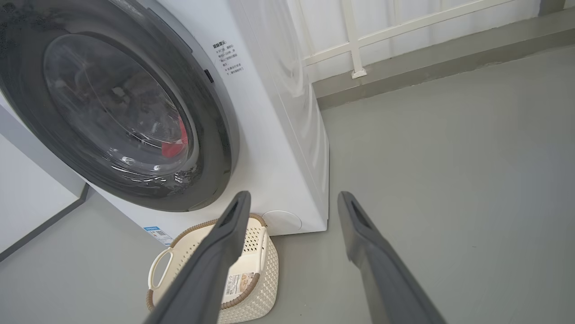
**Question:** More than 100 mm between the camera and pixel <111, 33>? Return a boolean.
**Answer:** True

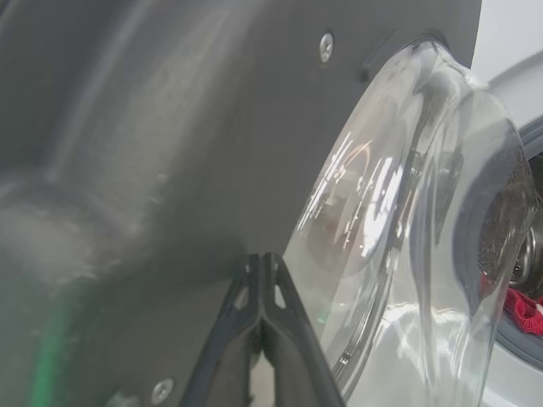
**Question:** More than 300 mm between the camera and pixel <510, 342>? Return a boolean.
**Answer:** True

